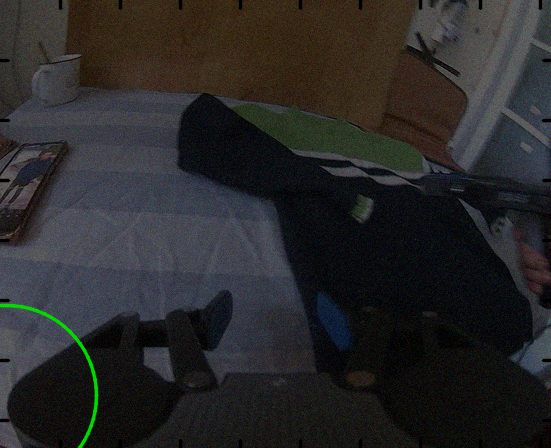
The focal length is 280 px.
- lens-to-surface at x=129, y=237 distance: 18.4 cm
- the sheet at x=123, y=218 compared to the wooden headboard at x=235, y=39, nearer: The sheet
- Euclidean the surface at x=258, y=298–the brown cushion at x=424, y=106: 72.9 cm
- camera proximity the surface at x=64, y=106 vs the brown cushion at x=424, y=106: The surface at x=64, y=106
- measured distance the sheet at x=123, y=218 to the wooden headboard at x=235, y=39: 44.2 cm
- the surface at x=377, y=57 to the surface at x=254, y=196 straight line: 52.2 cm
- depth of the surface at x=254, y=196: 26.1 cm
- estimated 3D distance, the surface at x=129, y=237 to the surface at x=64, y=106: 34.0 cm
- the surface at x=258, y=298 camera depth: 18.1 cm
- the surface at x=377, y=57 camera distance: 53.0 cm
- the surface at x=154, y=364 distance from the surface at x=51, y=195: 18.0 cm
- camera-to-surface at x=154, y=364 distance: 12.5 cm
